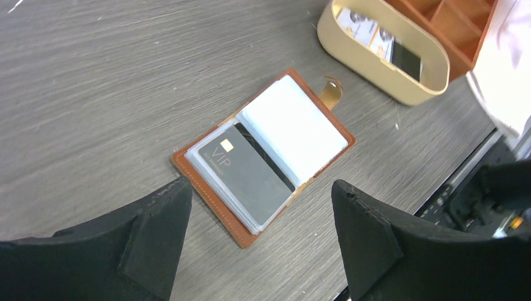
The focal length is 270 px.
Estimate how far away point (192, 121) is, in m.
0.26
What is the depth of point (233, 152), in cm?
24.8
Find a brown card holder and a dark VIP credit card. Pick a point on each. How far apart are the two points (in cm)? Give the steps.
Brown card holder: pixel (329, 97), depth ≈ 28.1 cm
Dark VIP credit card: pixel (249, 174), depth ≈ 24.8 cm
Gap in the image plane ≈ 11.1 cm
Depth gap = 28.1 - 24.8 = 3.3 cm
Distance = √(gap in the image plane² + depth gap²) = √(11.1² + 3.3²) = 11.6 cm
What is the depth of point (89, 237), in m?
0.07
